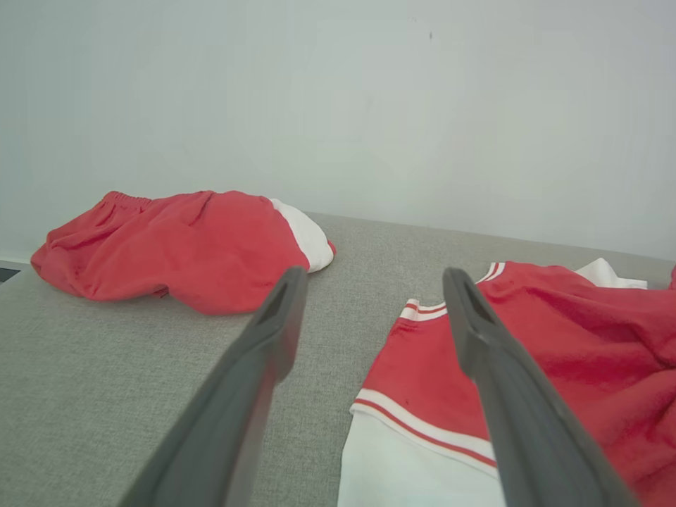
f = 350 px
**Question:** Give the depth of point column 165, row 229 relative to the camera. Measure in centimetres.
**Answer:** around 31 centimetres

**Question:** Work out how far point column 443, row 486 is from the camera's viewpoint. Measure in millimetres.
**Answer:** around 173 millimetres

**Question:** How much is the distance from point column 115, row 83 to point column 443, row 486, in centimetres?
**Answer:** around 75 centimetres

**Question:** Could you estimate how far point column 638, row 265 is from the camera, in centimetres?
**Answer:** around 42 centimetres

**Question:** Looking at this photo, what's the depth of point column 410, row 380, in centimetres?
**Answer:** around 22 centimetres

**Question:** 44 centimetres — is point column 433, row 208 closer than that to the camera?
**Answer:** no

